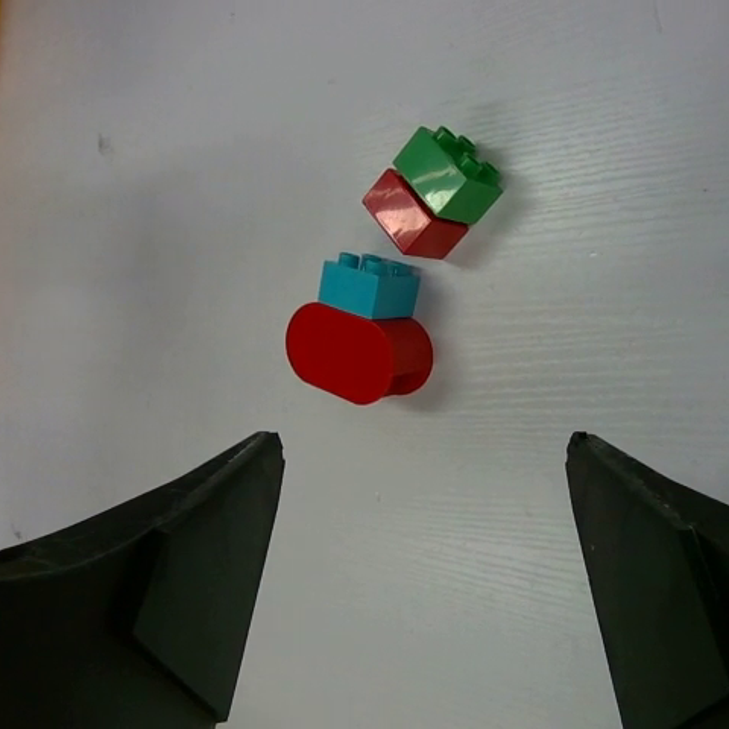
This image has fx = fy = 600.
If detections are sorted by top-left-origin y in ascending order, which comes first, the red half-round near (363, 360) or the green brick near (459, 186)? the green brick
In a top-to-bottom list of what's in the photo, would the green brick near (459, 186) be placed ahead of the red half-round? yes
